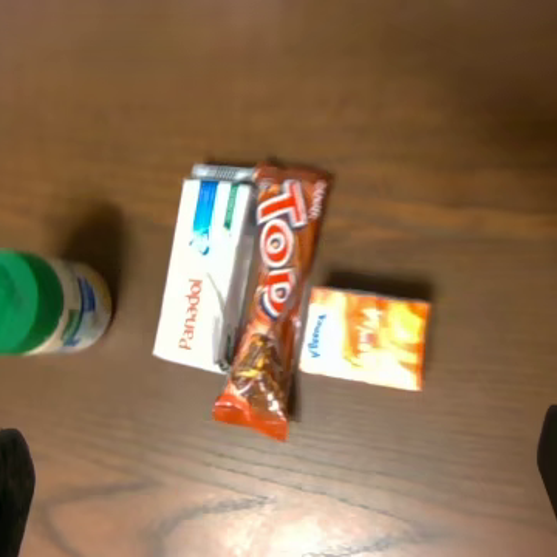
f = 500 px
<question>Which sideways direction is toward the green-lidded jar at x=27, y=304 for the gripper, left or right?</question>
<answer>left</answer>
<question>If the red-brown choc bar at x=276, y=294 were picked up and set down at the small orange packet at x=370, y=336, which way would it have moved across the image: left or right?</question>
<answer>right</answer>
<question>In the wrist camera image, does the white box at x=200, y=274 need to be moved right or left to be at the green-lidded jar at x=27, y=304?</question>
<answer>left</answer>
